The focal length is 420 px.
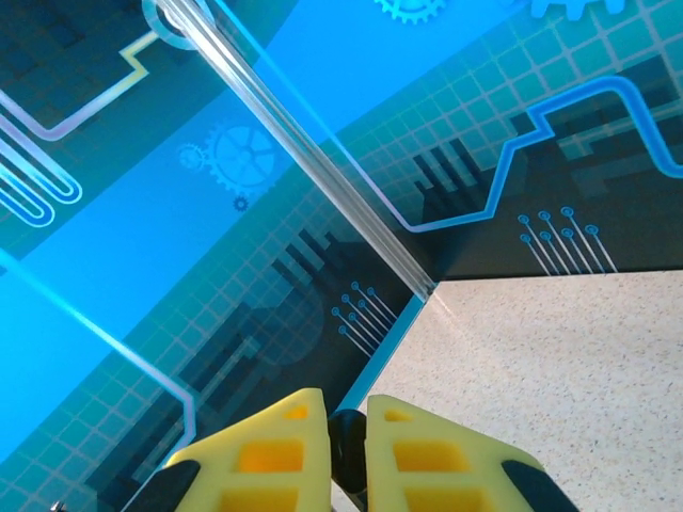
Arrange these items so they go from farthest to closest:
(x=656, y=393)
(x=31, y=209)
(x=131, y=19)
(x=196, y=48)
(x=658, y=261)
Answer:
(x=196, y=48), (x=131, y=19), (x=31, y=209), (x=658, y=261), (x=656, y=393)

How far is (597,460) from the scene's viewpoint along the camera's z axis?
0.456m

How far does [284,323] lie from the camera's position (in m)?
0.834

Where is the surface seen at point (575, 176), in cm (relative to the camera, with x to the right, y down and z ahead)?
(31.3, -11.3, 55.8)

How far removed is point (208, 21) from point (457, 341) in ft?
2.433

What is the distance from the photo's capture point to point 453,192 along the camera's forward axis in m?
0.728

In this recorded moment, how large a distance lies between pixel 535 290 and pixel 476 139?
288 millimetres

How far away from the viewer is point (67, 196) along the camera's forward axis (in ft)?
2.184

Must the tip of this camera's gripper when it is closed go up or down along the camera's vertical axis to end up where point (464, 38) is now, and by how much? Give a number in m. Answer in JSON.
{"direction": "up", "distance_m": 0.310}

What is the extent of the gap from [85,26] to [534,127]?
0.726 meters

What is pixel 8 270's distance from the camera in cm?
62.2

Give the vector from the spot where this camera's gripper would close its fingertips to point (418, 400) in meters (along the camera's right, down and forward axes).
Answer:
(0.129, 0.206, 0.622)

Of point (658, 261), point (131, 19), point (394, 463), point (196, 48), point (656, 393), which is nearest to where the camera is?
point (394, 463)

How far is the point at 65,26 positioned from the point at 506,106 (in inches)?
27.62

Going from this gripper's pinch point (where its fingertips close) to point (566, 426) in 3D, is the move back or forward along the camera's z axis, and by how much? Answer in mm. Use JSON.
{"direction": "forward", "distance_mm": 414}

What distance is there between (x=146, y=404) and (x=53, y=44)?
1.993 ft

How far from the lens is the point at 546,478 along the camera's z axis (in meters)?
0.058

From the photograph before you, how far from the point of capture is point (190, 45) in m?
0.778

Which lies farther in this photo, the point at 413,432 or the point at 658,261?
the point at 658,261

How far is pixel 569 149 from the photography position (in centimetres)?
53.6

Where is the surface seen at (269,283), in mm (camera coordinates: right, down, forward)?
(-145, 45, 825)

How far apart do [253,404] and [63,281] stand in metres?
0.389

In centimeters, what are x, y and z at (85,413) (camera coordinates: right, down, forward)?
(-40.8, 24.3, 65.7)

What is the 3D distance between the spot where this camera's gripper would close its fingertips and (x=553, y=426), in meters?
0.529

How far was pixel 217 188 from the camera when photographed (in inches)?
31.01

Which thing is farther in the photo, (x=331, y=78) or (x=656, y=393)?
(x=331, y=78)
